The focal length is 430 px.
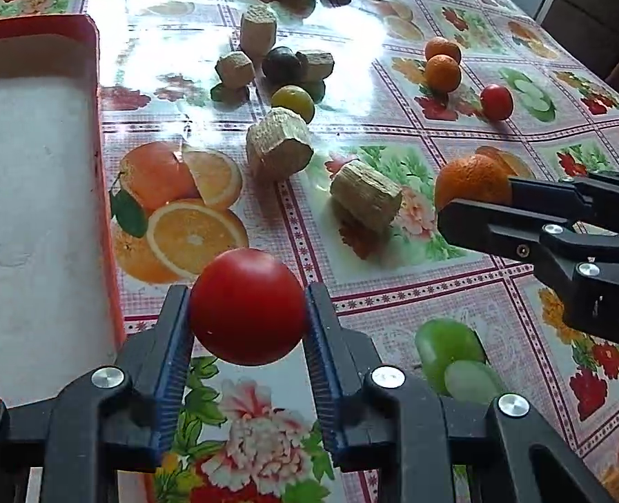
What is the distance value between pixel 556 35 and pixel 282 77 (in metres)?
1.51

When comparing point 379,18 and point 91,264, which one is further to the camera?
point 379,18

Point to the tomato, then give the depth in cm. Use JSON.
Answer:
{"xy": [248, 314], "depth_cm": 10.5}

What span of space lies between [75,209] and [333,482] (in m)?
0.17

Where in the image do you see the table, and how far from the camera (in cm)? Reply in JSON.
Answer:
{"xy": [406, 11], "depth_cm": 42.5}

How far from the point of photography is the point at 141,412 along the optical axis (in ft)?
0.24

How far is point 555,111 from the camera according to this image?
0.38m

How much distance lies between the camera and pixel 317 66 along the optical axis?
0.920 ft

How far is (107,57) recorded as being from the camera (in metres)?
0.25

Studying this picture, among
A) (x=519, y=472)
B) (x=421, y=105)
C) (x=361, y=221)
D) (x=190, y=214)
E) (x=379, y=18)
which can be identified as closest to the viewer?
(x=519, y=472)

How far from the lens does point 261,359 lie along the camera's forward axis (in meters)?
0.11

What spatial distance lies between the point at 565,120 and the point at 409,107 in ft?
0.67

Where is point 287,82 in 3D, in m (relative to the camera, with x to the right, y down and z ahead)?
(-0.014, -0.117, 0.280)

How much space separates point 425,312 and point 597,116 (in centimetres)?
36.8

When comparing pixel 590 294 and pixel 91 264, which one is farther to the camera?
pixel 91 264

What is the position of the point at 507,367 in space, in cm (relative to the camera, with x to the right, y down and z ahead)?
(10.7, 6.5, 20.6)

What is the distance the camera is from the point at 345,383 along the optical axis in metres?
0.09

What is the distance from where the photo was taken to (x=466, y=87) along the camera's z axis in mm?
374

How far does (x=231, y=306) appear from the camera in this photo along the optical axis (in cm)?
10.4
